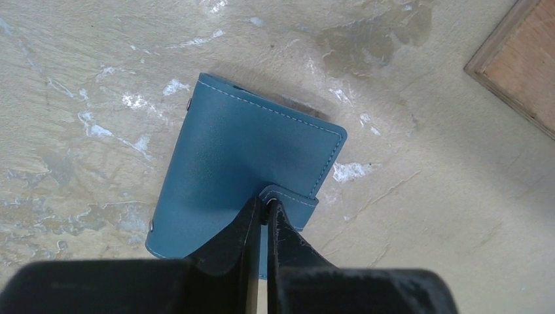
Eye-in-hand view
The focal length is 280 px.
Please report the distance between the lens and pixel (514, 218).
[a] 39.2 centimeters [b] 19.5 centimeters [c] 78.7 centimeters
b
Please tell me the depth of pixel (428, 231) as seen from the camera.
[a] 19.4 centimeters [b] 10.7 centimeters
a
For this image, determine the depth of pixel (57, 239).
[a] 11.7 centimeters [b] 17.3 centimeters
b
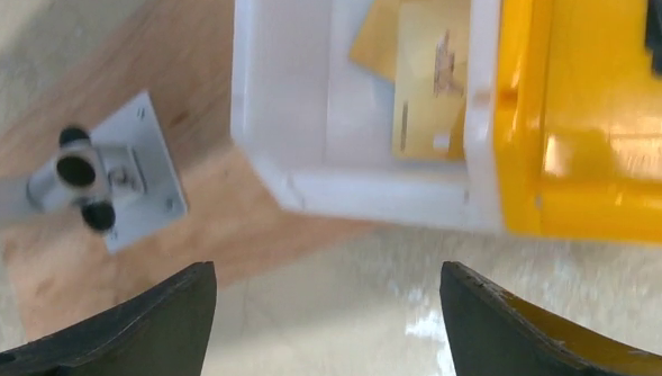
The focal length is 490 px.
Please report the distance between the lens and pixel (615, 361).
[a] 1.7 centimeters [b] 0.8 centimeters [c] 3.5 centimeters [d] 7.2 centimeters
d
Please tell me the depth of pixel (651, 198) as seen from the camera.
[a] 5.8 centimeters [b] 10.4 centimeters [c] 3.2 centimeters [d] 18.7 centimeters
d
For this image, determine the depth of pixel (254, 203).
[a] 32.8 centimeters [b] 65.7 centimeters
a
